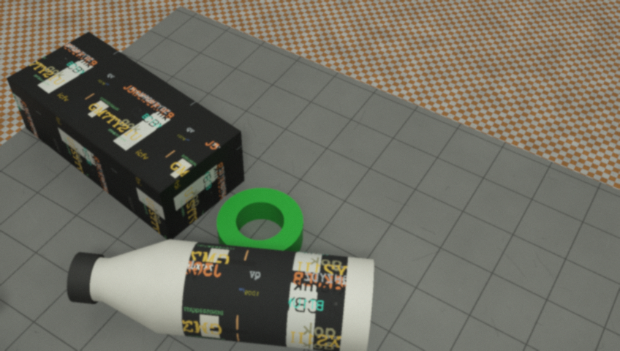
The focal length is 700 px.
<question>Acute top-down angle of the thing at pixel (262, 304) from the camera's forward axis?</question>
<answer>86°</answer>
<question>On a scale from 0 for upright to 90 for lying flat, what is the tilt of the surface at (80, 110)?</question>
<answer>90°</answer>
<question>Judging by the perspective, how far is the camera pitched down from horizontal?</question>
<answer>49°</answer>
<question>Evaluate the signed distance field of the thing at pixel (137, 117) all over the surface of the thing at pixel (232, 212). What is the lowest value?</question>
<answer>15 millimeters</answer>
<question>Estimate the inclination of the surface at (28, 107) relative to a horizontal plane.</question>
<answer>90°</answer>
